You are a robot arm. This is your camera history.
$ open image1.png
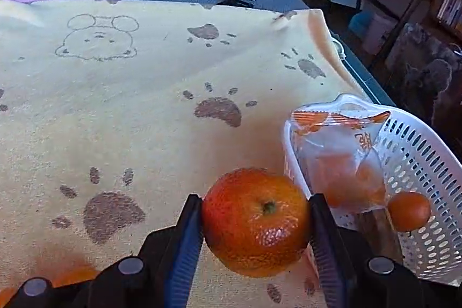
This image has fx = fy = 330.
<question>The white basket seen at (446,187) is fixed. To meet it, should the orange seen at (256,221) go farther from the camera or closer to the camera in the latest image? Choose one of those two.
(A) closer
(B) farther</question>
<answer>(B)</answer>
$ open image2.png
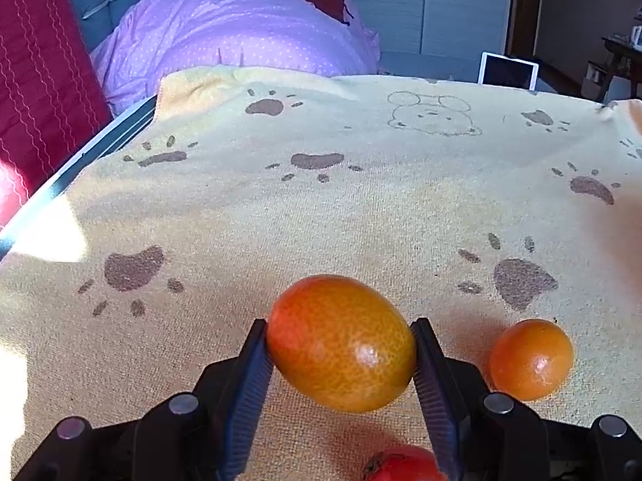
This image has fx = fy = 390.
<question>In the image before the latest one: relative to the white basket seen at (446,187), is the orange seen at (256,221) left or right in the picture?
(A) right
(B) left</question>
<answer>(B)</answer>
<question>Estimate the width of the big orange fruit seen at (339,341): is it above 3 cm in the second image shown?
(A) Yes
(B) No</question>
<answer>(A)</answer>
